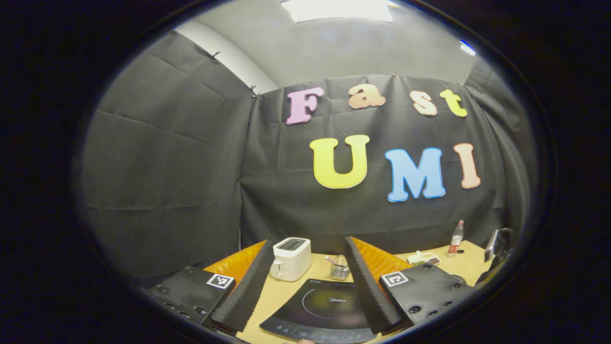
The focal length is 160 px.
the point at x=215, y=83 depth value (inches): 30.1
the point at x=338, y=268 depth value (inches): 20.3
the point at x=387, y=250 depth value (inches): 26.7
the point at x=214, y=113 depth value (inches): 31.8
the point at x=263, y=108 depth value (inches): 45.5
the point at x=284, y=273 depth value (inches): 19.3
